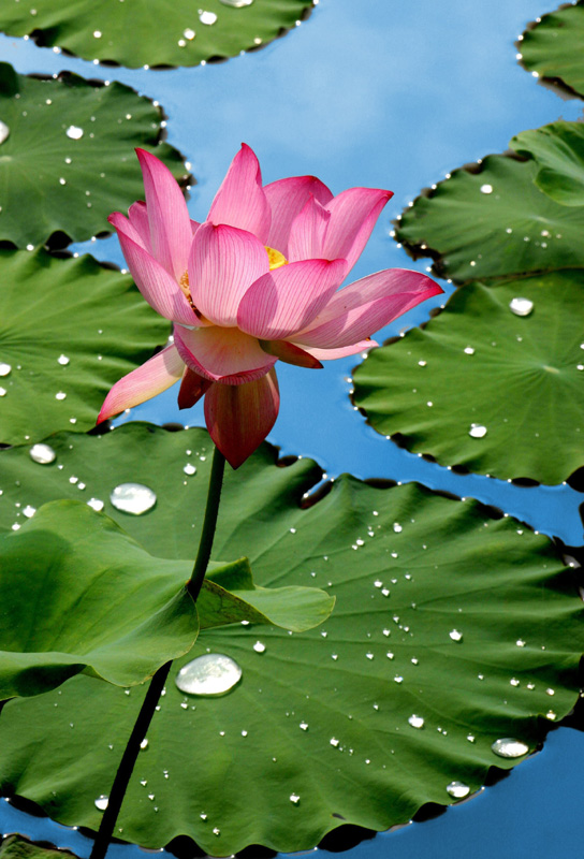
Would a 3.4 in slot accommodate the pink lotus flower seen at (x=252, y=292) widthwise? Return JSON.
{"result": false}
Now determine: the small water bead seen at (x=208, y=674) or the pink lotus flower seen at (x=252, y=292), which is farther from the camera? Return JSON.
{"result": "small water bead"}
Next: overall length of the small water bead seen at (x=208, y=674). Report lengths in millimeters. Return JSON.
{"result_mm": 42}
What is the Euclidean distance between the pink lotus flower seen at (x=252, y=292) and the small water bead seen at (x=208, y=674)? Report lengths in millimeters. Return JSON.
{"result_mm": 296}
